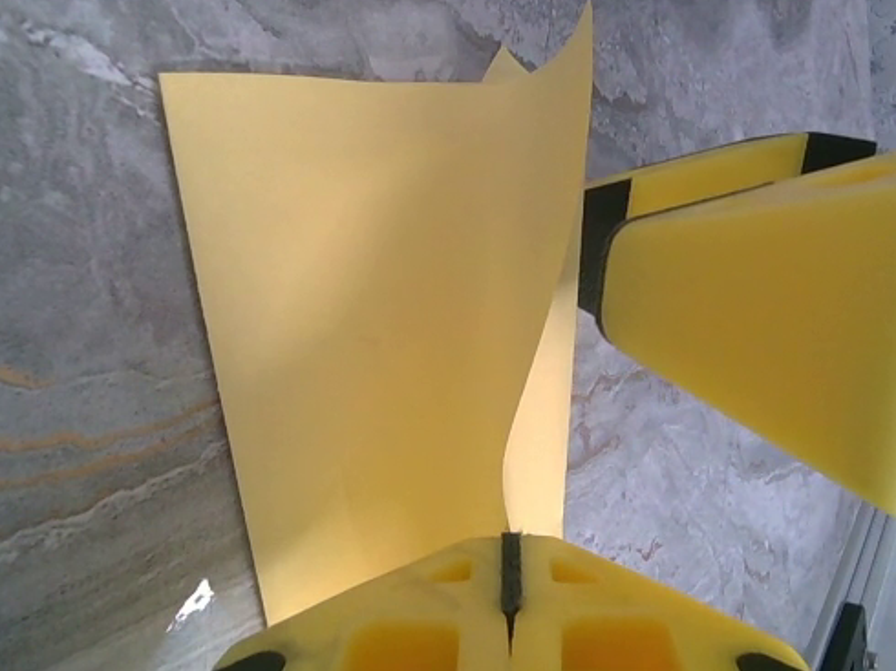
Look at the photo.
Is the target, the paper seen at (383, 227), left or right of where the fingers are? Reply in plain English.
To center on the paper seen at (383, 227), the arm must translate left.
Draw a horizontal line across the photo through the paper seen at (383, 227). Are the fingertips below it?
Yes.
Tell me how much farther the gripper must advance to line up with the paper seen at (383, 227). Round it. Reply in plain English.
The fingertips would draw even with the paper seen at (383, 227) after a forward move of 4 centimetres.
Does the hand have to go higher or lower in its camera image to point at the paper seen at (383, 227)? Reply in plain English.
To point right at the paper seen at (383, 227), the image-frame shift for the gripper is up.
